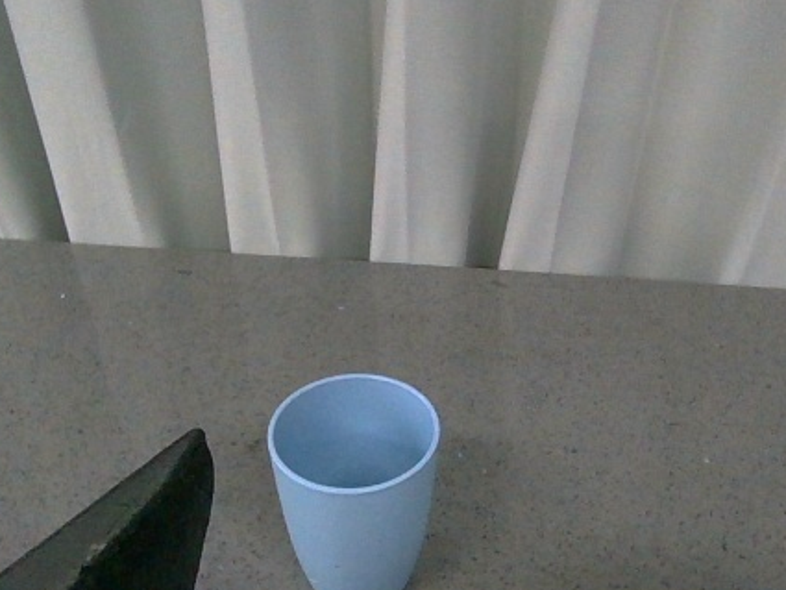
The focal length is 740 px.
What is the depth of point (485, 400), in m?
0.525
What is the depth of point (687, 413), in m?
0.517
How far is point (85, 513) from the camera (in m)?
0.080
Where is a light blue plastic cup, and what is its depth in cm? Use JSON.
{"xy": [354, 439], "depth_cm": 39.0}
